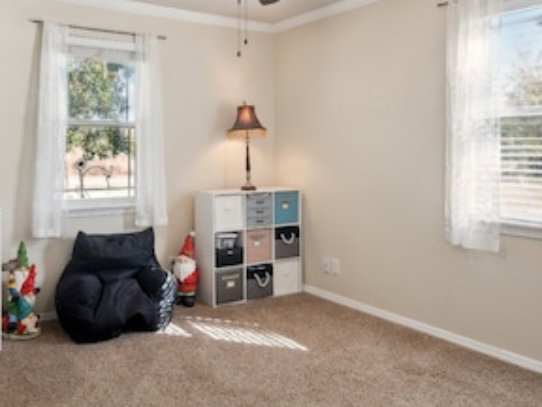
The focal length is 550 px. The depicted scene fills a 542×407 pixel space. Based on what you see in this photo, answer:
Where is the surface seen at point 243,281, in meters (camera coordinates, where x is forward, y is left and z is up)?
(4.78, 0.26, -0.65)

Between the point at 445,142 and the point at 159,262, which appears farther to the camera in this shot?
the point at 159,262

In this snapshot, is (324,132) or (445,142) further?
(324,132)

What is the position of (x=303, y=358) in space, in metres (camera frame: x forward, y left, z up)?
(3.57, -0.18, -0.95)

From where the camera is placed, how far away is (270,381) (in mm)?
3212

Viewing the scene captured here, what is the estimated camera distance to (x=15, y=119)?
3.89 meters

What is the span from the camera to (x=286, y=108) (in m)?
5.25

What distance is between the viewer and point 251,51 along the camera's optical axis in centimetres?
518

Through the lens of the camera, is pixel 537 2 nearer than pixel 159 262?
Yes

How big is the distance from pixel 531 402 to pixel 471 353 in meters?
0.68

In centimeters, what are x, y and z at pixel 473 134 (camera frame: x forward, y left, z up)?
(369, -128, 46)

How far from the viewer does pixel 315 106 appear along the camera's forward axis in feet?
16.2

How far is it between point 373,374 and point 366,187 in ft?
5.28

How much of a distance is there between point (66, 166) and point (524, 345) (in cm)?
335

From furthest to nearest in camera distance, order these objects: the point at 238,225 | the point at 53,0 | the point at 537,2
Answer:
the point at 238,225 > the point at 53,0 > the point at 537,2

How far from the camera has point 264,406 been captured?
2919 millimetres

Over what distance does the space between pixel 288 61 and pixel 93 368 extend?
128 inches

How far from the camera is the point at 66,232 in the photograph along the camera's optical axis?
414 cm

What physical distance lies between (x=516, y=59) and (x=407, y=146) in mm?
958

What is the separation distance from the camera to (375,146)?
14.5 ft

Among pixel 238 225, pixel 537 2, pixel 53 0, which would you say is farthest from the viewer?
pixel 238 225

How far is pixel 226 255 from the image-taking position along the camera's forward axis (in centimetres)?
467

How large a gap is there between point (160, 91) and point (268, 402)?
2689mm
